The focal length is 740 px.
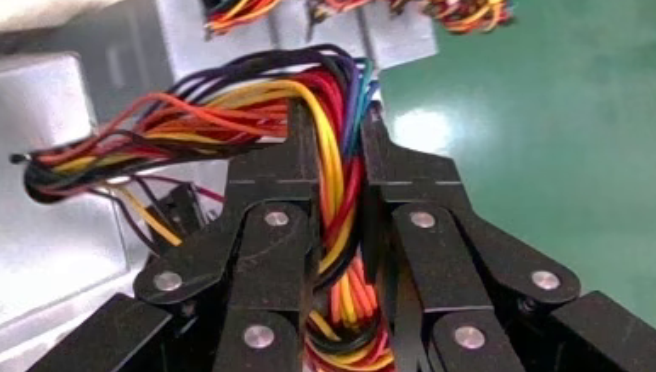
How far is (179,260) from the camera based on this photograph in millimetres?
108

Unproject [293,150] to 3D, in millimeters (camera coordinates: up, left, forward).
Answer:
(7, 7, 139)

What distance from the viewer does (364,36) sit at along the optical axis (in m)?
0.508

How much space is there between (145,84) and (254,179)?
28.5 cm

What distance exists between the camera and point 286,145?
141mm

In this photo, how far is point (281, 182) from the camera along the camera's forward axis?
0.128m

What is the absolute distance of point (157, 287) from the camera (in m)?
0.101

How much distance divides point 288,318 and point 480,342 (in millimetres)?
24

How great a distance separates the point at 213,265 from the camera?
107 millimetres

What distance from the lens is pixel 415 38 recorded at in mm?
546

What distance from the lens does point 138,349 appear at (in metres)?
0.091

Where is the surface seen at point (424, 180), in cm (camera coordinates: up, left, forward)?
(0.1, -1.7, 13.2)

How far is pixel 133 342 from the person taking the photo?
9.2 cm

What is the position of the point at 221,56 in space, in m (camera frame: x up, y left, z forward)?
(0.073, 0.060, 0.409)
